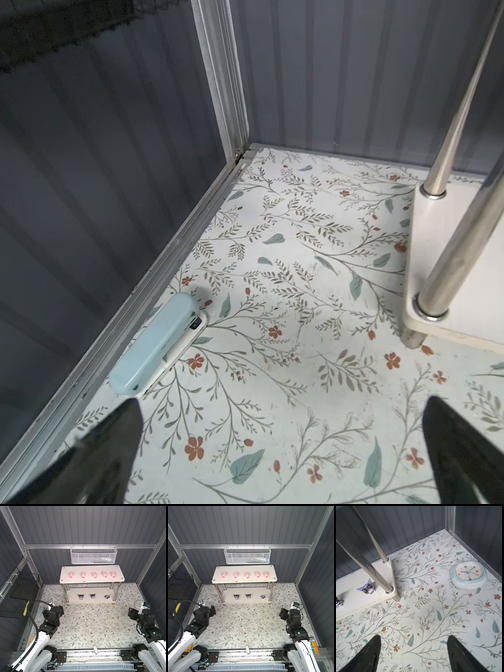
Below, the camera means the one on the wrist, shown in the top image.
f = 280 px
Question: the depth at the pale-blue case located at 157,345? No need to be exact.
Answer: Roughly 28cm.

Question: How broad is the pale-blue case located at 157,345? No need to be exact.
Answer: Roughly 5cm.

